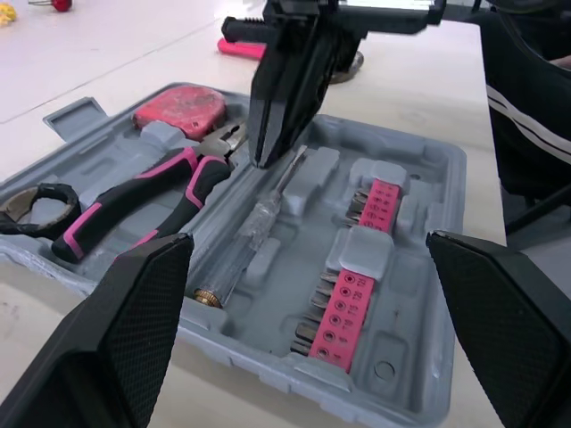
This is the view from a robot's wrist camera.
Input: After trading the spots of the black tape roll and the pink bit strip, which way would the black tape roll have moved in the picture, left or right?
Output: right
Input: If the pink bit strip and the black tape roll were slid sideways until both sat on one line of sight from the camera, which would block the view of the other, the pink bit strip or the black tape roll?
Output: the pink bit strip
Input: A vertical partition drawn in the image halfway between the pink bit strip and the black tape roll splits the picture in two. Which part holds the pink bit strip: left or right?
Output: right
